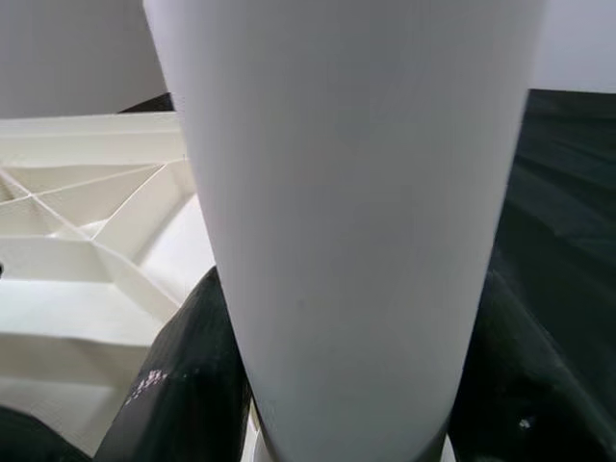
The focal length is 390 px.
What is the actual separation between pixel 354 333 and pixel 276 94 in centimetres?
3.3

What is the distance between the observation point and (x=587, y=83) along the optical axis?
1.465ft

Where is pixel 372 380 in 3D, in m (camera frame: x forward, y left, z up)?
(0.055, -0.009, -0.022)

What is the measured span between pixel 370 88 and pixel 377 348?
34mm

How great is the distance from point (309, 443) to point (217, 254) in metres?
0.03

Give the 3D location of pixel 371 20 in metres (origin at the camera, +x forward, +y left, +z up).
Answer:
(0.042, -0.007, 0.022)

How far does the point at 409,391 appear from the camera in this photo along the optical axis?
0.06 metres

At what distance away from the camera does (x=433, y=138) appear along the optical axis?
0.05 m

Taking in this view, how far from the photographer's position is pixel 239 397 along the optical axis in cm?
6.2

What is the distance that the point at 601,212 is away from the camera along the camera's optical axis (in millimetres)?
272

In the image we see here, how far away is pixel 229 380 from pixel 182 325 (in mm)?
12

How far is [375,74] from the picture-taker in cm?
4.5

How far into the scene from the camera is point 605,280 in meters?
0.21

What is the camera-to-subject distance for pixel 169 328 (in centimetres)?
6.5

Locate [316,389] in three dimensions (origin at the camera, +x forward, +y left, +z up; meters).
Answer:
(0.057, -0.001, -0.024)

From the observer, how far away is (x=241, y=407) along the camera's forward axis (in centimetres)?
6.2

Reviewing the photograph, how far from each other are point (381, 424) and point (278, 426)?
0.02 meters
